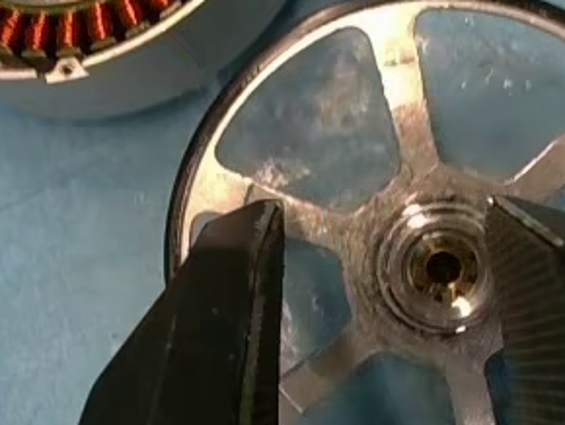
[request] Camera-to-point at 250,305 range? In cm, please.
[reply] Close to 7.9 centimeters.
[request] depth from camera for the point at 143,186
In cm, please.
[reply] Roughly 15.5 centimeters from the viewpoint.
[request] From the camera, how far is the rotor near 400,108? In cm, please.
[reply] 15.3 centimeters from the camera.
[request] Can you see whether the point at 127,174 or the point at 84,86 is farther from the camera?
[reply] My answer is the point at 127,174.
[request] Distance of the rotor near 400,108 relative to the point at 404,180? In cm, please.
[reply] It's about 1.7 centimeters.
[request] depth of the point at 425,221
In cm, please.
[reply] Maybe 13.7 centimeters.
